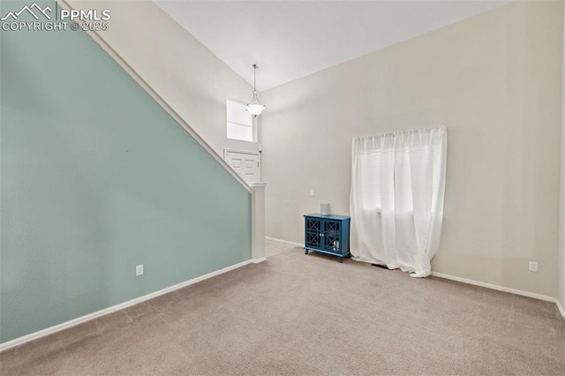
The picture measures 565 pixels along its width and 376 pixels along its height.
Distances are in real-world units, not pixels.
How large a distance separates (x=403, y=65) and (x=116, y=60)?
3.80m

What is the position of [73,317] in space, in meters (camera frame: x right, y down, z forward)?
(-1.94, 1.20, 2.33)

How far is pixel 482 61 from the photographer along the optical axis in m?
3.18

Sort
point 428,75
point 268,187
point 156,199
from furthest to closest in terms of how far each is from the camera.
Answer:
1. point 268,187
2. point 428,75
3. point 156,199

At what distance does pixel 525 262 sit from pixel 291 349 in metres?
2.96

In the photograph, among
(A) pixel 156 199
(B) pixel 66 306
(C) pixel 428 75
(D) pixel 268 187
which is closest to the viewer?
(B) pixel 66 306

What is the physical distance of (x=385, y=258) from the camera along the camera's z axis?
3926 mm

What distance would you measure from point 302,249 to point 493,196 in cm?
309

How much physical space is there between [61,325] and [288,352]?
206cm

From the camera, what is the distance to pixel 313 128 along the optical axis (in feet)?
16.2

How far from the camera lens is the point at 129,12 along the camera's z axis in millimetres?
4055

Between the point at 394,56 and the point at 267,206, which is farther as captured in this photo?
the point at 267,206

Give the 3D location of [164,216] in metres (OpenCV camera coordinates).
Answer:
(-1.40, 0.34, 2.98)

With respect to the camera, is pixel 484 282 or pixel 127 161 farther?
pixel 484 282

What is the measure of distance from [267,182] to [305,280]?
112 inches

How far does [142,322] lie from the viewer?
2.37 meters

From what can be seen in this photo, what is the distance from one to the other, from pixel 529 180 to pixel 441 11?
2358 mm

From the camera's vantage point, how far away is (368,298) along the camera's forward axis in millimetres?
2865

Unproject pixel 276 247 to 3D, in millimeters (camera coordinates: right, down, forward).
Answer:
(-116, 1202, 5062)

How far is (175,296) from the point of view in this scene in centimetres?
291

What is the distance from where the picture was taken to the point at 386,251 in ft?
12.8

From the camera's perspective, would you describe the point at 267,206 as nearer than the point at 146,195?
No

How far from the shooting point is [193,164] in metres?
3.25
